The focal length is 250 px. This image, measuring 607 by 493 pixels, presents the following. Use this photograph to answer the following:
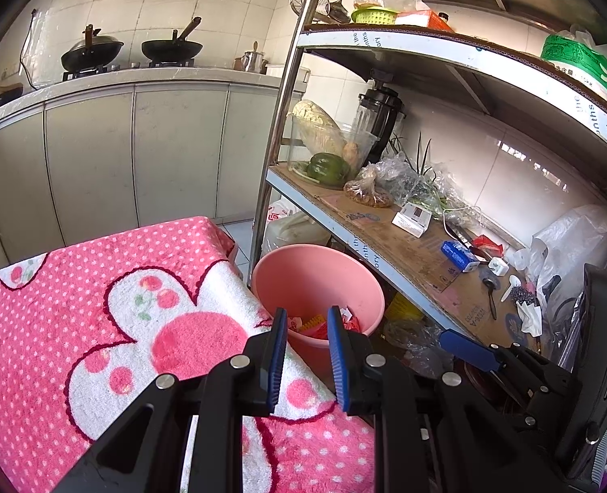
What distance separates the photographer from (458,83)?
1.409ft

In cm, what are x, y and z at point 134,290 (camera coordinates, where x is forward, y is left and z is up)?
(26.6, 22.0, -5.6)

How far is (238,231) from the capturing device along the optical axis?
4.141ft

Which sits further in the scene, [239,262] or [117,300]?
[239,262]

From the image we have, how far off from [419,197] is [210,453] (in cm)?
66.6

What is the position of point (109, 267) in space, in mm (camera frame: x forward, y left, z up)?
(278, 281, -28)

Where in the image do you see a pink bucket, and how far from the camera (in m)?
[322,277], 0.515 m

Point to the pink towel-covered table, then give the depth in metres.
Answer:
[108, 301], 0.239 metres

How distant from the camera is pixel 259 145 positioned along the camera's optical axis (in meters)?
1.11

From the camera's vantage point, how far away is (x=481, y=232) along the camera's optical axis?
567mm

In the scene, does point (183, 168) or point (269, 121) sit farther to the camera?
point (269, 121)

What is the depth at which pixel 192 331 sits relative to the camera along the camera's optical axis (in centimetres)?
24.8

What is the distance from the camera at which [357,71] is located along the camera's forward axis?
626 millimetres

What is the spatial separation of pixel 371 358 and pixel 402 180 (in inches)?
23.05

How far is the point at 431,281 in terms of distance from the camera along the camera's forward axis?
0.36 metres

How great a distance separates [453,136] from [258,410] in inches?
31.38

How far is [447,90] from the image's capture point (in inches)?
21.66

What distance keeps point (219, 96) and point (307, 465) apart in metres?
1.12

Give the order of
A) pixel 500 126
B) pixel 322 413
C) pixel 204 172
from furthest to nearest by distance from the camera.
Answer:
pixel 204 172 > pixel 500 126 > pixel 322 413
